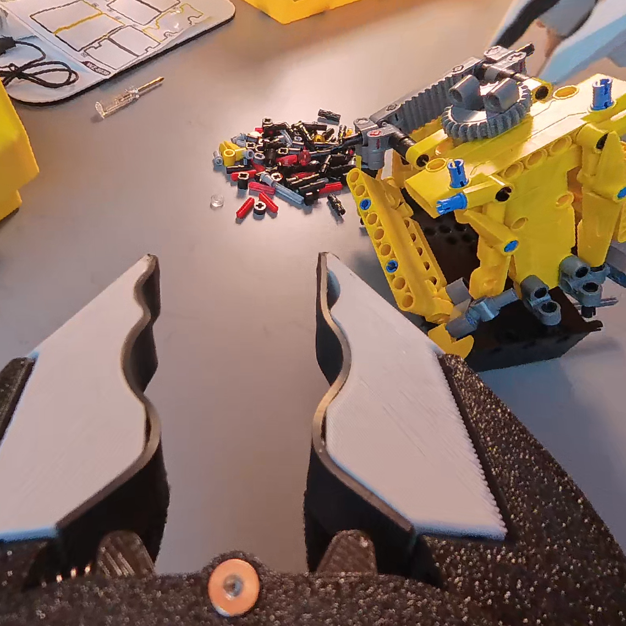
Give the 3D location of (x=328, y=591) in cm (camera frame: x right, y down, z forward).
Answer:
(0.1, 3.2, 5.3)

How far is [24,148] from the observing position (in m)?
0.200

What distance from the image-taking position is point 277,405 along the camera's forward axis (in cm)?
19.5

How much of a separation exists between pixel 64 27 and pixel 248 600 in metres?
0.422

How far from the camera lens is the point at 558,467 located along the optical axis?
0.078 metres

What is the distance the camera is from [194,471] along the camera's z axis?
6.80 inches

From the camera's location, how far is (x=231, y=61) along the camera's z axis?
0.351 m

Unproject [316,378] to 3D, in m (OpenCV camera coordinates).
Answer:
(-0.001, 0.030, 0.205)

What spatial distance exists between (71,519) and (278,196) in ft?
0.768

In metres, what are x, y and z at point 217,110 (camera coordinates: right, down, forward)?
(-0.072, -0.147, 0.312)

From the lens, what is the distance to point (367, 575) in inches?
2.29

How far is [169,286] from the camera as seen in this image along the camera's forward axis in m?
0.220

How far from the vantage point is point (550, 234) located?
0.185 meters

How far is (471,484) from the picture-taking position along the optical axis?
0.240 ft
